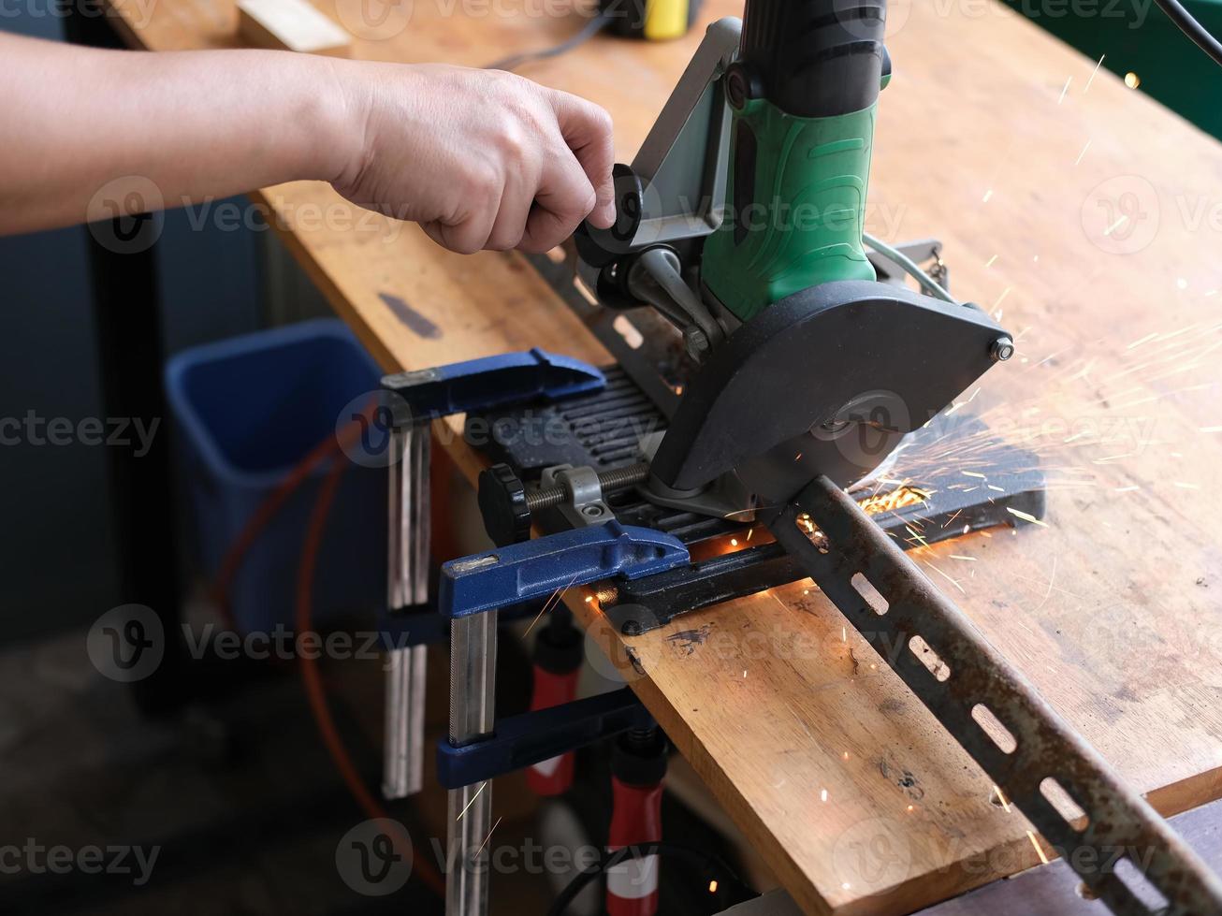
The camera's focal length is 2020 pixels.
I need to know: is the black table leg over 43 in from the camera? (yes/no) yes
What's the camera's distance to the blue plastic bin, in inches? Use a full sentence. Measured from the camera, the blue plastic bin is 70.1 in away.
Work out how far the black table leg at (x=137, y=400) is from the blue clamp at (x=555, y=565). (in inches) Use a full sentence. The estimated distance from the blue clamp at (x=555, y=565) to the black table leg at (x=137, y=400) is 26.2 in.
Let me know the depth of the blue clamp at (x=555, y=565). (in inches) Use a full sentence. The blue clamp at (x=555, y=565) is at a depth of 38.1 in.
